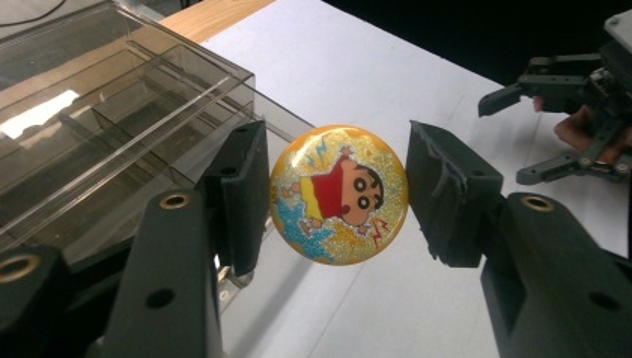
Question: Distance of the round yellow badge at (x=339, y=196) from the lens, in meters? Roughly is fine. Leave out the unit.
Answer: 0.09

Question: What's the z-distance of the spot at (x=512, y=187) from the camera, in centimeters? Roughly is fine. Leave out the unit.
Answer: 33

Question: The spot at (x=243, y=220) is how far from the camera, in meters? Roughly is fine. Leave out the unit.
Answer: 0.07

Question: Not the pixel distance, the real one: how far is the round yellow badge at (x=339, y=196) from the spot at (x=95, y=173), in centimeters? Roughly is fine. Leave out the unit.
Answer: 13

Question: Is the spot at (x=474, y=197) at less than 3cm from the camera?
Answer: no

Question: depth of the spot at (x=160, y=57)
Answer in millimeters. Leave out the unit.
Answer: 222

